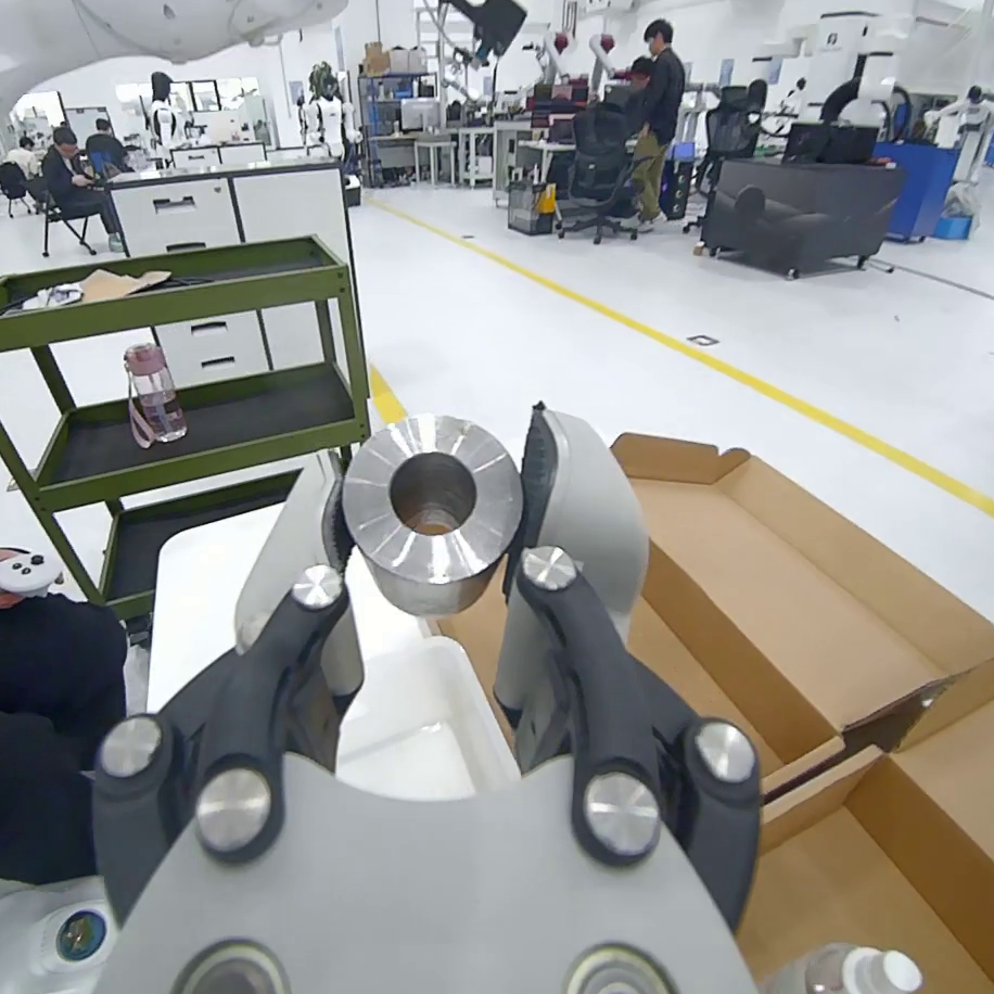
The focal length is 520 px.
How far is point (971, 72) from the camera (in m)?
4.090
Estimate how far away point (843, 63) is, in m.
2.704
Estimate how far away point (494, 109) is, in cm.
531.1
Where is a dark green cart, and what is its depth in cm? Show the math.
Pixel: (100, 447)
Endpoints: (15, 480), (319, 241)
Size in pixels = √((319 − 15)² + (480 − 241)²) = 387 px
True size ≈ 73.2 cm
Distance from the camera = focal length × true size / size in pixels = 520 × 73.2 / 387 = 98.4 cm
